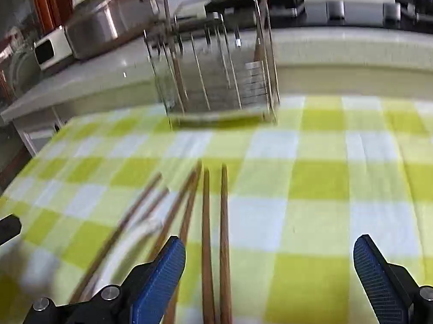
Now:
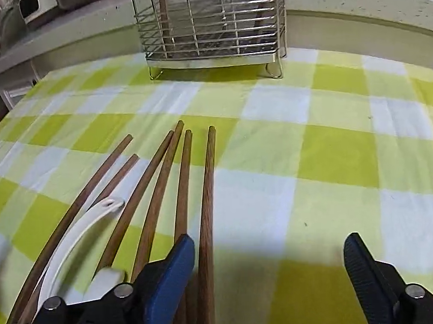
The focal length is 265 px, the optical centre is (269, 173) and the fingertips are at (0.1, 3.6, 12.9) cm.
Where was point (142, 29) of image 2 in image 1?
[160, 87]
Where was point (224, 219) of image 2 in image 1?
[235, 230]
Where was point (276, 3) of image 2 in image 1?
[266, 65]
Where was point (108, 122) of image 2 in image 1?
[138, 164]
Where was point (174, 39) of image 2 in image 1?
[188, 96]
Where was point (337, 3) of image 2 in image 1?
[316, 56]
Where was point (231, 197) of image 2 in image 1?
[241, 215]
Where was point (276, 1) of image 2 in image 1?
[266, 63]
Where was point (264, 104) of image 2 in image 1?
[263, 146]
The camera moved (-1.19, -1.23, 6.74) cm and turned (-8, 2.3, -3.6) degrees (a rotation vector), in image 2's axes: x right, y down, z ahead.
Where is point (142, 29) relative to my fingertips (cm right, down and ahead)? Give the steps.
In image 1: (160, 87)
Lens distortion: too large to triangulate
Depth ~ 23.9 cm
Right of the camera ~ -14.1 cm
Down from the camera ~ -16.0 cm
From the fingertips = (right, down, depth) - fingertips = (-14.1, -16.0, 23.9) - (0.1, 3.6, 12.9) = (-14.2, -19.6, 11.0) cm
Between the fingers? no
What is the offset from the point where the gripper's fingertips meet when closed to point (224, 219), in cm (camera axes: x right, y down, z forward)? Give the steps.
In image 1: (235, 230)
Lens distortion: small
Without the rotation = (235, 230) rotated by (8, -2.3, 3.6) degrees = (223, 190)
Parallax in y = 190 - 219 = -29 px
Pixels from centre = 190 - 173 = 17 px
Depth = (focal length * move down - pixels from centre * move ahead) / parallax = (265 * (-1.23) - 17 * 6.74) / (-29) = (-325.95 - 114.58) / (-29) = -440.53 / (-29) = 15.2 cm
Right of the camera = (x - centre x) * depth / focal length = (224 - 269) * 15.2 / 265 = -2.6 cm
Down from the camera = (y - centre y) * depth / focal length = (219 - 173) * 15.2 / 265 = 2.6 cm
From the fingertips = (right, down, depth) - fingertips = (-2.6, 2.6, 15.2) - (0.1, 3.6, 12.9) = (-2.7, -1.0, 2.3) cm
Between the fingers? no
